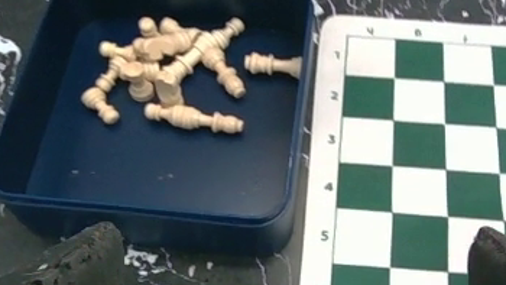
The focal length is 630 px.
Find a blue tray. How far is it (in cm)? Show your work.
Pixel: (194, 188)
Edge pixels: (14, 91), (302, 123)
Size in the image = sqrt((302 - 14)^2 + (123 - 91)^2) = 290 px
True size ≈ 19.1 cm
Depth = focal length * true size / size in the image = 630 * 19.1 / 290 = 41.5 cm
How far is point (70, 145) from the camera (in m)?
0.437
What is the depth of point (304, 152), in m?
0.438
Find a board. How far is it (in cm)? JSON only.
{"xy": [461, 148], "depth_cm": 43.9}
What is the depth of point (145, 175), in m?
0.427
